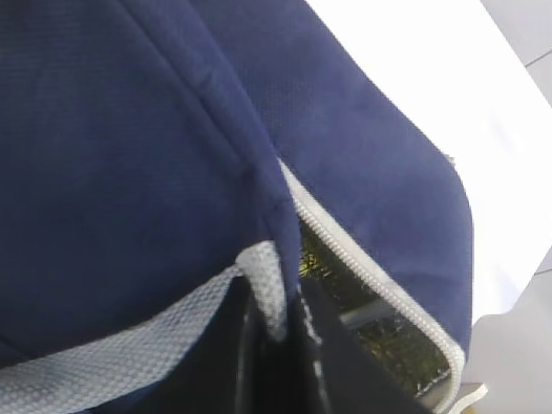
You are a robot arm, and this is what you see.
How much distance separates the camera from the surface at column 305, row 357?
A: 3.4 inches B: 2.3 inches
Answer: A
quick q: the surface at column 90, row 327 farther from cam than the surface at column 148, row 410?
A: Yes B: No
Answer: A
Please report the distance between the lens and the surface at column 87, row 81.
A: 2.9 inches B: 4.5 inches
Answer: B
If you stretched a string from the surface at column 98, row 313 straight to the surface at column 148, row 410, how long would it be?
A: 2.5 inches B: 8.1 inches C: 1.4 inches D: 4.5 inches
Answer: A
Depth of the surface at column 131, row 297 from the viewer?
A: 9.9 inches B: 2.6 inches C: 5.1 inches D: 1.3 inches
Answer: C
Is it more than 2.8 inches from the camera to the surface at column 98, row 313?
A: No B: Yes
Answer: B
